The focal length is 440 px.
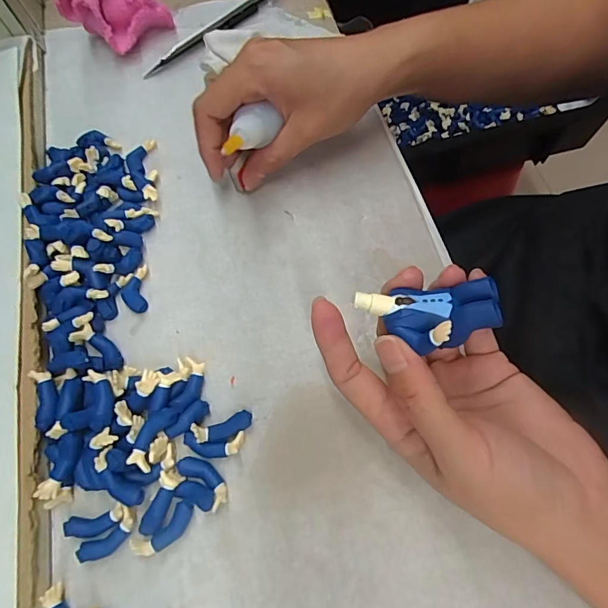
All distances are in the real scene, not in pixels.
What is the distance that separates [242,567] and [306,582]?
0.097 ft

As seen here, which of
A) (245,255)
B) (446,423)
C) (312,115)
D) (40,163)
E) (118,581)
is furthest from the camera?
(40,163)

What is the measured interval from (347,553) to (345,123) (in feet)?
0.727

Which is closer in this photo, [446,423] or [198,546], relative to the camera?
[446,423]

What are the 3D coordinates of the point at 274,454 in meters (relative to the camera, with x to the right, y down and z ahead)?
(-0.014, 0.074, 0.223)

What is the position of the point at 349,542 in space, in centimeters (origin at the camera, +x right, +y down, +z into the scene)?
(2.1, 10.9, 20.6)

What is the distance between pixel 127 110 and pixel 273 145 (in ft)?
0.428

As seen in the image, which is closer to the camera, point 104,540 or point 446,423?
point 446,423

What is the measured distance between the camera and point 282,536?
20.9cm

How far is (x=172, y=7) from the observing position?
35.4 centimetres

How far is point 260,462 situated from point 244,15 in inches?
12.55

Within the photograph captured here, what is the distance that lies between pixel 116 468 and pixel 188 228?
0.140 m

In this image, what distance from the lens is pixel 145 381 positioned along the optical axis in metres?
0.220

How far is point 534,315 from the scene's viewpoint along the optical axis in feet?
0.931

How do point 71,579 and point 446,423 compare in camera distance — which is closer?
point 446,423

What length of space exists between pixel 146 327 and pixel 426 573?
0.612ft

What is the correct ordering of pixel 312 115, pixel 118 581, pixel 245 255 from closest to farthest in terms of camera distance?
1. pixel 118 581
2. pixel 312 115
3. pixel 245 255

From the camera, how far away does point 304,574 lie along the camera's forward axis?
0.666 feet

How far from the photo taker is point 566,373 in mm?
250

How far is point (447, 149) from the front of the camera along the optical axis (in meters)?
0.469

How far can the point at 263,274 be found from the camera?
0.259 m

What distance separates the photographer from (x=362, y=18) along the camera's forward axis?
1.957ft

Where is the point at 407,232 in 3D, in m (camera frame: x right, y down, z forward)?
(0.063, -0.043, 0.262)
